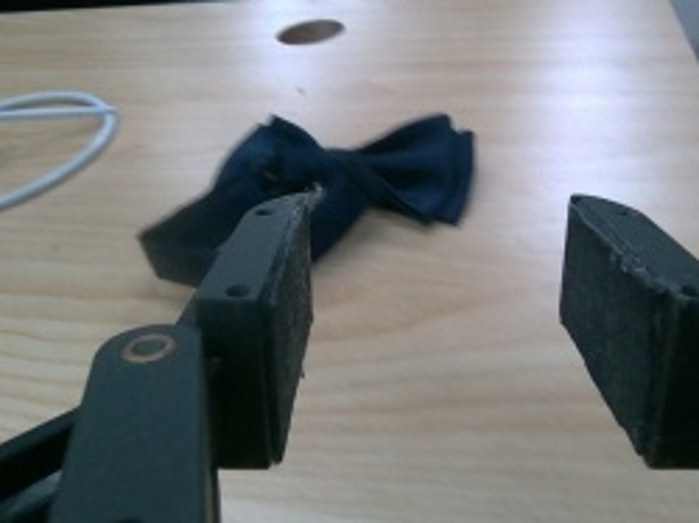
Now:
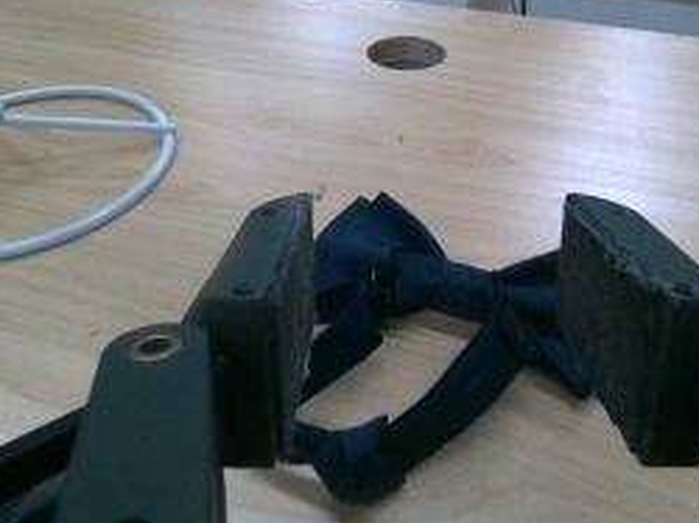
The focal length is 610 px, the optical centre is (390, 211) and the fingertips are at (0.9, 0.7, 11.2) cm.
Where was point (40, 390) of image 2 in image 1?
[18, 286]
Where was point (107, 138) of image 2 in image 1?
[58, 127]
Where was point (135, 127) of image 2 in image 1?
[80, 112]
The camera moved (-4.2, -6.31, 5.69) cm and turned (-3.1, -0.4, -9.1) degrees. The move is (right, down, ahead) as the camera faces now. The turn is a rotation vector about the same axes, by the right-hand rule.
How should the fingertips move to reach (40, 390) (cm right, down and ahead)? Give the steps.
Same point in image 1: (18, 286)
Lens distortion: small
With the camera's turn undone = (18, 286) rotated by (3.1, 0.4, 9.1) degrees = (20, 194)
Shift in y = 194 - 390 = -196 px
Pixels from centre = 194 - 211 = -17 px
Depth = (focal length × move down - pixels from centre × move ahead) / shift = (610 × (-6.31) - (-17) × 5.69) / (-196) = (-3849.1 - (-96.73)) / (-196) = -3752.37 / (-196) = 19.1 cm
Right of the camera = (x - centre x) × depth / focal length = (40 - 390) × 19.1 / 610 = -11.0 cm
Down from the camera = (y - centre y) × depth / focal length = (390 - 211) × 19.1 / 610 = 5.6 cm
Offset = (right, down, depth) - fingertips = (-11.0, 5.6, 19.1) - (0.9, 0.7, 11.2) = (-11.9, 4.9, 7.9) cm
If I closed now, would that point be between the fingertips? no
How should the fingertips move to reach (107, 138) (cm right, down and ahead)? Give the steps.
Same point in image 1: (58, 127)
Lens distortion: small
With the camera's turn undone = (58, 127) rotated by (3.1, 0.4, 9.1) degrees = (80, 42)
Shift in y = 42 - 138 = -96 px
Pixels from centre = 42 - 211 = -169 px
Depth = (focal length × move down - pixels from centre × move ahead) / shift = (610 × (-6.31) - (-169) × 5.69) / (-96) = (-3849.1 - (-961.61)) / (-96) = -2887.49 / (-96) = 30.1 cm
Right of the camera = (x - centre x) × depth / focal length = (107 - 390) × 30.1 / 610 = -14.0 cm
Down from the camera = (y - centre y) × depth / focal length = (138 - 211) × 30.1 / 610 = -3.6 cm
Offset = (right, down, depth) - fingertips = (-14.0, -3.6, 30.1) - (0.9, 0.7, 11.2) = (-14.9, -4.3, 18.9) cm
If I closed now, would that point be between the fingertips? no
